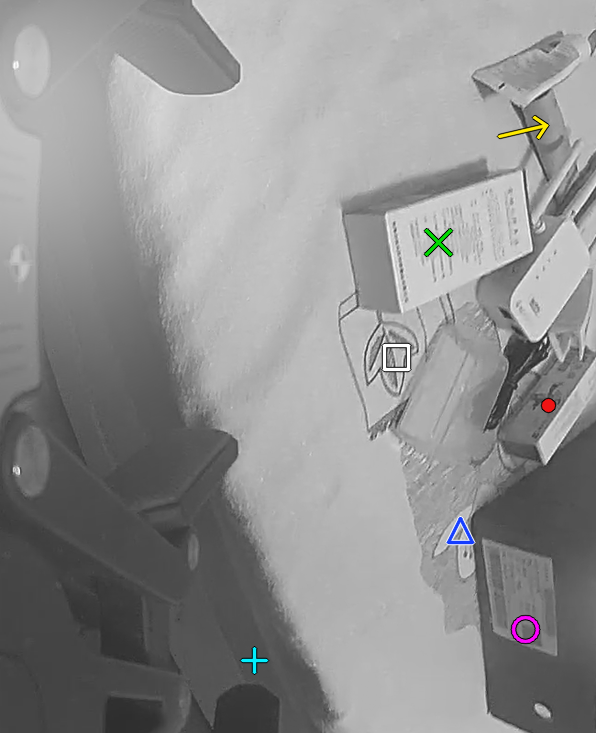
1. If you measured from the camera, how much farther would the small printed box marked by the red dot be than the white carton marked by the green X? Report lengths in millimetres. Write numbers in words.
one hundred twenty millimetres
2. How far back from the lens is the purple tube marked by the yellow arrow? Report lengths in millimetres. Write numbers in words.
four hundred seventy-six millimetres
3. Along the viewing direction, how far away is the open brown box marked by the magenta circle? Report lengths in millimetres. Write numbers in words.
five hundred four millimetres
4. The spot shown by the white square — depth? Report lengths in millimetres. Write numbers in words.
four hundred thirty-nine millimetres
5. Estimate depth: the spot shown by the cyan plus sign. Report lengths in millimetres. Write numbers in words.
four hundred ninety-six millimetres
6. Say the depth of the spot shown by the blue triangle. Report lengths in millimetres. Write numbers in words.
five hundred nine millimetres
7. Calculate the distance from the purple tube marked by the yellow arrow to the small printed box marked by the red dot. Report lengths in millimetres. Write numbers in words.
two hundred twenty millimetres
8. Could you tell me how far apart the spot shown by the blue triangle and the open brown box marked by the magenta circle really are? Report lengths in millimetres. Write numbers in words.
one hundred five millimetres
